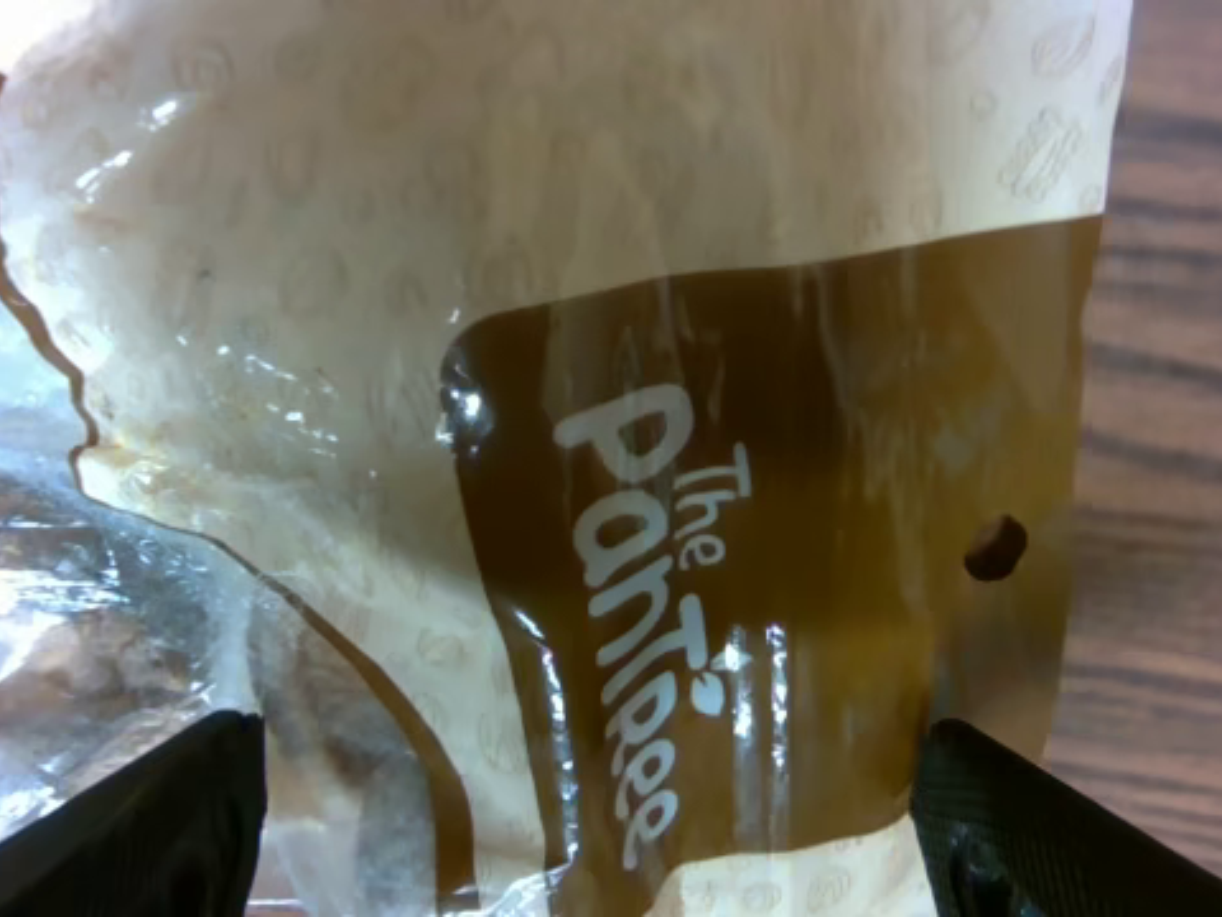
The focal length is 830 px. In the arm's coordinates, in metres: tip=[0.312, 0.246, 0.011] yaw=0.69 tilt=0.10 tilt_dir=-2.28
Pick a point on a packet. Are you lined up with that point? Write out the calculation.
Packet: at (561, 296)
Spot straight below the gripper: (596, 743)
Error right in the picture: about -0.004 m
Error up in the picture: about 0.051 m
Picture right, in the arm's axes = (cos(yaw), sin(yaw)) = (cos(0.69), sin(0.69)) = (0.771, 0.637)
Picture up, in the arm's axes = (-sin(yaw), cos(yaw)) = (-0.637, 0.771)
Move = error right * picture right + error up * picture up = -0.004 * (0.771, 0.637) + 0.051 * (-0.637, 0.771) = (-0.036, 0.037) m
Target = tip + move = (0.312, 0.246) + (-0.036, 0.037) = (0.276, 0.283) m
Length of the move = sqrt((-0.036)^2 + 0.037^2) = 0.052 m
Lined up (within 0.02 m)? 0.052 >= 0.02, so no
